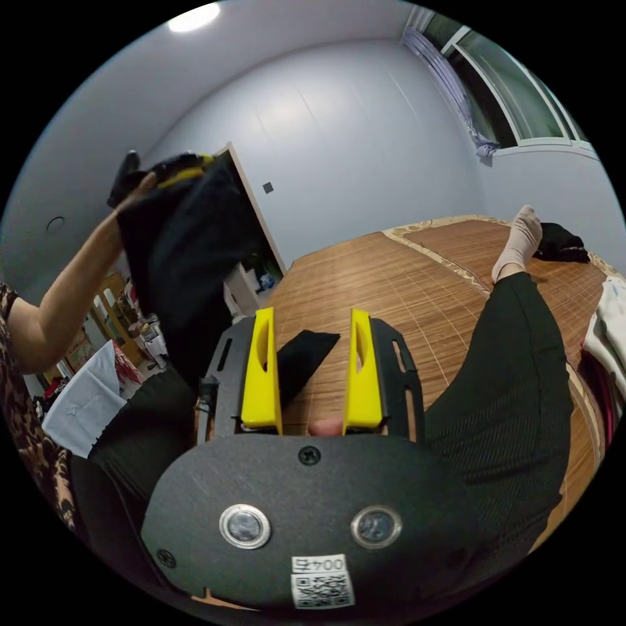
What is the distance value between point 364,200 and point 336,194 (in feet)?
1.128

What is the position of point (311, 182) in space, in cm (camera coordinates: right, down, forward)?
(-5.0, -166.8, 187.2)

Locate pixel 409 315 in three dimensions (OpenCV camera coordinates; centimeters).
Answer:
(27.9, -0.8, 49.6)

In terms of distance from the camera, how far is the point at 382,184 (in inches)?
65.19

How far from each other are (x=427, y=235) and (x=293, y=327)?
3.777 feet

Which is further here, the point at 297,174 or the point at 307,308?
the point at 297,174

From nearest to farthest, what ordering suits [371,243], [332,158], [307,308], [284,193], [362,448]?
[362,448]
[307,308]
[371,243]
[332,158]
[284,193]

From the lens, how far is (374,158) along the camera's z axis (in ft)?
4.946

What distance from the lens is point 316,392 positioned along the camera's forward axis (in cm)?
40.0

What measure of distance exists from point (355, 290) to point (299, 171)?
2.029 m

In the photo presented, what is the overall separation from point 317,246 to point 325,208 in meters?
0.504

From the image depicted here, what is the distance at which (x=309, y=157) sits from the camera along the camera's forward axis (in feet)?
5.551

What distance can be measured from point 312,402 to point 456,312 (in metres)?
0.456

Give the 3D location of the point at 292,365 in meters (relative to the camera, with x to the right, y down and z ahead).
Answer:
(-0.066, 0.134, 0.509)

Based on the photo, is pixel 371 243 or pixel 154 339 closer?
pixel 371 243

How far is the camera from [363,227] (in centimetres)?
201.4

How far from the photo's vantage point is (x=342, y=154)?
1.586 m

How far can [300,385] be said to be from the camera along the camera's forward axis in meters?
0.434

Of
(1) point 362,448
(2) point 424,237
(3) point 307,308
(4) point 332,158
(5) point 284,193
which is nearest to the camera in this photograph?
(1) point 362,448

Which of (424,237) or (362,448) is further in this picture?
(424,237)

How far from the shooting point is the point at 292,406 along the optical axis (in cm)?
38.6

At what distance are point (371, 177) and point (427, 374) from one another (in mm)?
2210

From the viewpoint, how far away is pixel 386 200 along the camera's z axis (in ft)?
5.729
